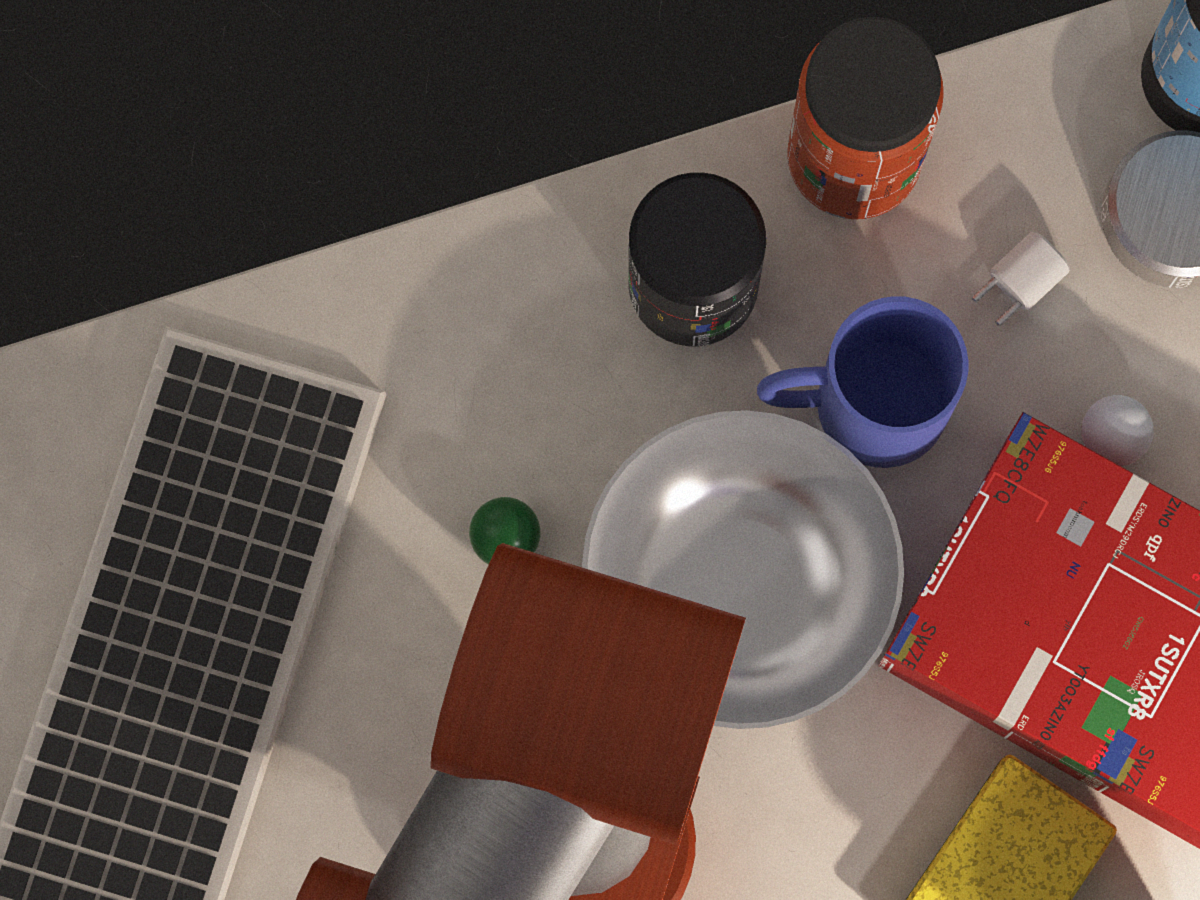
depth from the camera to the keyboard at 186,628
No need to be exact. about 6 feet
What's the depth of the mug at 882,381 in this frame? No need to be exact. about 6 feet
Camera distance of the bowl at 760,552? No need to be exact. about 6 feet
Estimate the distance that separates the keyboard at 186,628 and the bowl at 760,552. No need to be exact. about 1 foot
